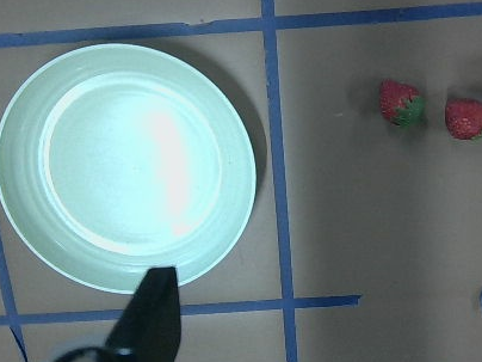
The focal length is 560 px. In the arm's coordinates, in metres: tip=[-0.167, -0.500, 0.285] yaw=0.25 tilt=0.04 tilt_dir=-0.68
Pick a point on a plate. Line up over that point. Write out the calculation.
Plate: pixel (125, 163)
Spot straight below the gripper: (317, 105)
Error right in the picture ≈ -0.153 m
Error up in the picture ≈ -0.042 m
Picture right, in the arm's axes = (cos(yaw), sin(yaw)) = (cos(0.25), sin(0.25)) = (0.969, 0.247)
Picture up, in the arm's axes = (-sin(yaw), cos(yaw)) = (-0.247, 0.969)
Move = error right × picture right + error up × picture up = -0.153 × (0.969, 0.247) + (-0.042) × (-0.247, 0.969) = (-0.138, -0.078) m
Goal = tip + move = (-0.167, -0.500) + (-0.138, -0.078) = (-0.305, -0.578) m
Length of the move = √((-0.138)² + (-0.078)²) = 0.159 m
Lined up already (within 0.02 m)? 0.159 ≥ 0.02, so no
